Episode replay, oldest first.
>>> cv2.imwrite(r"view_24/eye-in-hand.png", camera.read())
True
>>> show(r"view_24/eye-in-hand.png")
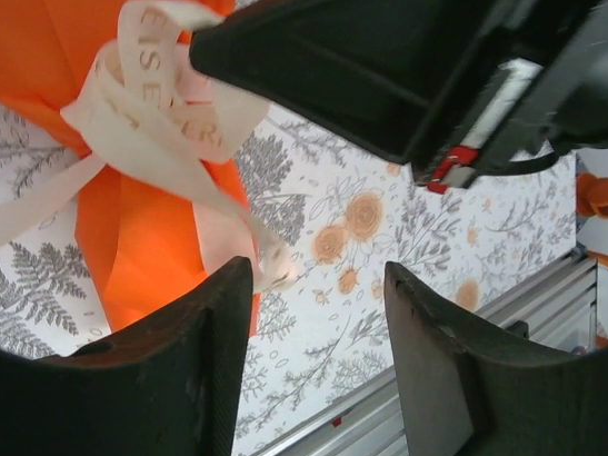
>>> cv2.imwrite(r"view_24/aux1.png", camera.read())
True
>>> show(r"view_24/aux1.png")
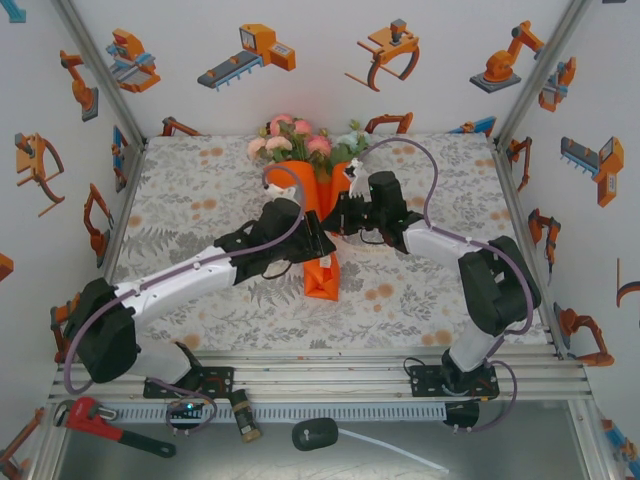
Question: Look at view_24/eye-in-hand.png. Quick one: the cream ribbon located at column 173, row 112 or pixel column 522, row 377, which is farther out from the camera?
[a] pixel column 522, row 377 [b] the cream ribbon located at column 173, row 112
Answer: [b] the cream ribbon located at column 173, row 112

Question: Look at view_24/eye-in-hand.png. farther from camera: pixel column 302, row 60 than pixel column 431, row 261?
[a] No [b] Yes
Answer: [a] No

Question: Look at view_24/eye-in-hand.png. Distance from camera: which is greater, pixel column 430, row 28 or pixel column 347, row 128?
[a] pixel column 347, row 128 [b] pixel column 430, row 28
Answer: [a] pixel column 347, row 128

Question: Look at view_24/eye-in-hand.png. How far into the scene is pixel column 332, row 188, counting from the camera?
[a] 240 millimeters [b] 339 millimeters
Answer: [b] 339 millimeters

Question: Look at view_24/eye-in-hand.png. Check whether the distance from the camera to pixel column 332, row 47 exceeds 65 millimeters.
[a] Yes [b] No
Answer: [a] Yes

